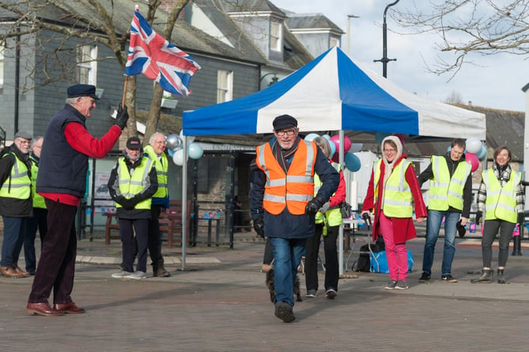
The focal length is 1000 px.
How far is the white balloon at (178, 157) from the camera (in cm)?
2159.4
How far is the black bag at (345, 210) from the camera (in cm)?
1285.9
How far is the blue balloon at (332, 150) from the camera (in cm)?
1518.8
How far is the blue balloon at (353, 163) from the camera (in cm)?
1742.2
